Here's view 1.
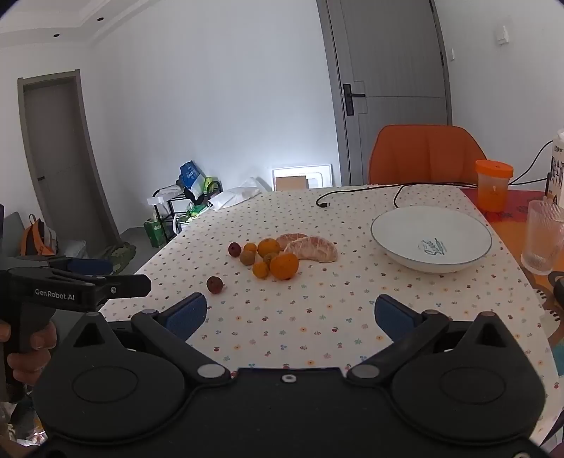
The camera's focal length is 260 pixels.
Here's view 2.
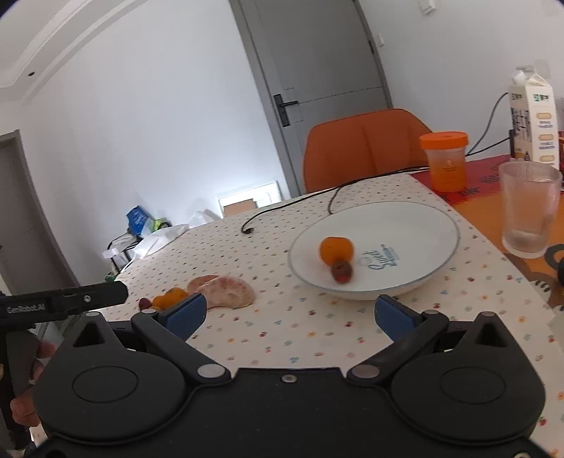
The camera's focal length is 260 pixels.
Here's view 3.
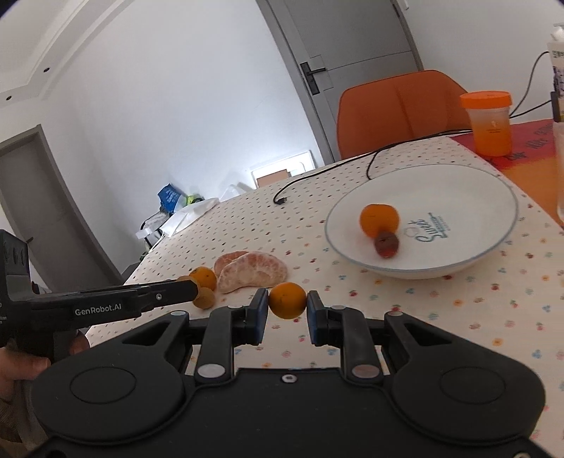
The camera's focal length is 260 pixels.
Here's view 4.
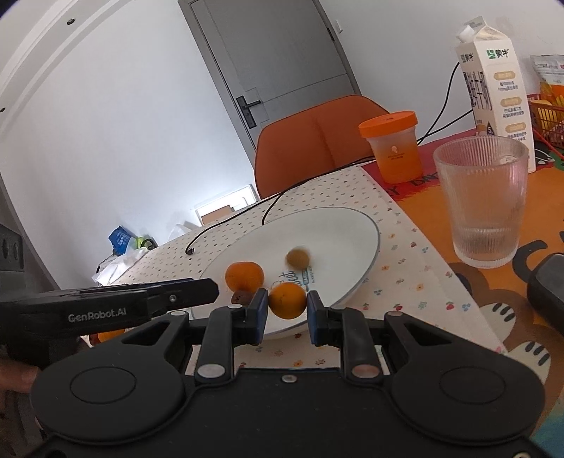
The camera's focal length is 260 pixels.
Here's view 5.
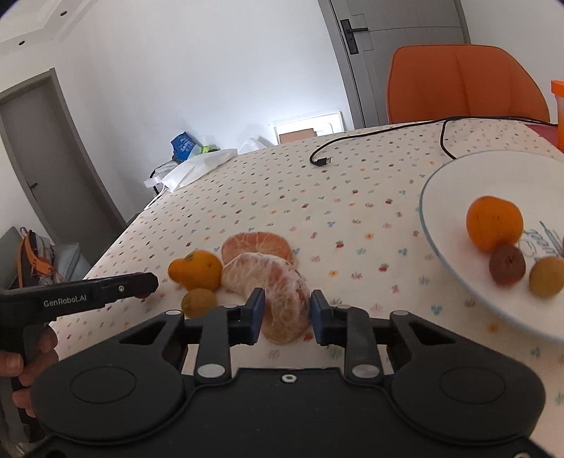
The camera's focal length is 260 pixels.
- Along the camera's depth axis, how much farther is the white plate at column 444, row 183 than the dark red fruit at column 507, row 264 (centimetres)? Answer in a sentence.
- The white plate at column 444, row 183 is 6.8 cm farther back.
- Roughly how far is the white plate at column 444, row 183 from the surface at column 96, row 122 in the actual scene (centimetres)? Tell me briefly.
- It's about 288.6 cm.
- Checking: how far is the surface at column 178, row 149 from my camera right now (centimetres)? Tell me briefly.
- 173.5 cm.
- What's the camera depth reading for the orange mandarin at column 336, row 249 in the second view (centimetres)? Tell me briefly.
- Approximately 30.9 cm.
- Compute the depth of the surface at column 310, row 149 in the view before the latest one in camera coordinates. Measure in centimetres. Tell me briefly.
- Maybe 78.6 cm.
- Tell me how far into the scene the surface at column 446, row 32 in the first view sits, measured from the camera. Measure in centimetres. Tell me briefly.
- 117.8 cm, roughly.
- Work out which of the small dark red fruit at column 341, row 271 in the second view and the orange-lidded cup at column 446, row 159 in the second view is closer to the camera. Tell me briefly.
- Closer: the small dark red fruit
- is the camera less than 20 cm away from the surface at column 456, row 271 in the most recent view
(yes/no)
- Yes.
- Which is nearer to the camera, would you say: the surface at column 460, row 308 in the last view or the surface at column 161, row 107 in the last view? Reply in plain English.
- The surface at column 460, row 308 in the last view, it seems.
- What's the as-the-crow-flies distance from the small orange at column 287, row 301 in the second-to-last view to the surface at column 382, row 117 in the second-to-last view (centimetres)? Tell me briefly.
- It's about 39.2 cm.
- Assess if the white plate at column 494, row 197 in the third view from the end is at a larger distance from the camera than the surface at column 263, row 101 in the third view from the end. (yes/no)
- No.
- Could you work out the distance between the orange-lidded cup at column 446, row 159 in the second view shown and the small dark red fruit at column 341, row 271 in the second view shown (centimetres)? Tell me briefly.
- Just about 32.2 cm.
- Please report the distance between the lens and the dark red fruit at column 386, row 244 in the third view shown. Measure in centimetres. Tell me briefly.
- Roughly 23.9 cm from the viewpoint.
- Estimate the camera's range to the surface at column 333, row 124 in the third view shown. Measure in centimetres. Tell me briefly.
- Close to 166.1 cm.
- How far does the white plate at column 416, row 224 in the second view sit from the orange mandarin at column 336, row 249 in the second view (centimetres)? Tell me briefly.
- That's roughly 12.4 cm.
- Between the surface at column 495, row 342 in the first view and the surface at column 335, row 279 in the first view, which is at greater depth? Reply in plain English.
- The surface at column 335, row 279 in the first view, I'd say.
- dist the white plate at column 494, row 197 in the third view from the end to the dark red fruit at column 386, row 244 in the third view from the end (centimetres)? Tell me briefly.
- Looks like 13.5 cm.
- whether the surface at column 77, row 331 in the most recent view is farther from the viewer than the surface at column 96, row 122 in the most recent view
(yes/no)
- No.
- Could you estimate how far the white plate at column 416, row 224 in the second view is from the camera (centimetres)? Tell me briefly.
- Maybe 33.0 cm.
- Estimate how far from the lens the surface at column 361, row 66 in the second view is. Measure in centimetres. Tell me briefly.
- Roughly 152.5 cm from the viewpoint.
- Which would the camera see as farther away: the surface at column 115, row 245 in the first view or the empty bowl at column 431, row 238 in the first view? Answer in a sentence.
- It would be the surface at column 115, row 245 in the first view.
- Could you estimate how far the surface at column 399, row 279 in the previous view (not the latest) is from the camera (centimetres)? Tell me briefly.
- That's 22.3 cm.
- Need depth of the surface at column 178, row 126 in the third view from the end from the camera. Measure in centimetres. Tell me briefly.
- I'd estimate 179.4 cm.
